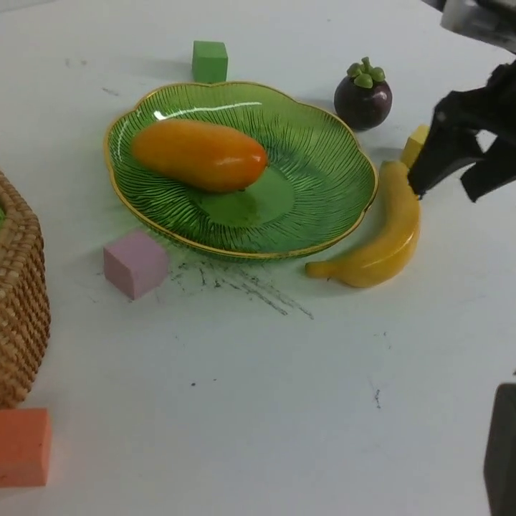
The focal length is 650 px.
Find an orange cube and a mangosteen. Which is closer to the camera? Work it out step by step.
Orange cube: pixel (14, 450), depth ≈ 37.5 cm
Mangosteen: pixel (362, 92), depth ≈ 68.5 cm
Compare the depths: 37.5 < 68.5
Answer: orange cube
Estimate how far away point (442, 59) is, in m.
0.893
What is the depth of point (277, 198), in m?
0.622
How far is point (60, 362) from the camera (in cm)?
45.9
